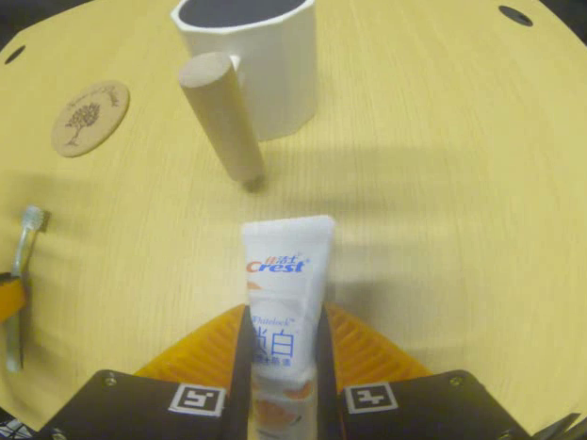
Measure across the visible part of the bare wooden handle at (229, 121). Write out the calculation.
Real size: about 2.0 cm
Edges: (203, 130), (247, 116)
Apparent size = sqrt((247 - 203)^2 + (130 - 116)^2) = 46 px
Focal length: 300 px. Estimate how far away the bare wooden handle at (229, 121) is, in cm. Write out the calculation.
Distance from the camera = focal length * real size / apparent size = 300 * 2.0 / 46 = 13.0 cm
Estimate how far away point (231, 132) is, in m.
0.130
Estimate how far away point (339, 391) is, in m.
0.069
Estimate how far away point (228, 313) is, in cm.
13.0
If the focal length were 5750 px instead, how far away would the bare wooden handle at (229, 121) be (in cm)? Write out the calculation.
Distance from the camera = focal length * real size / apparent size = 5750 * 2.0 / 46 = 250.0 cm
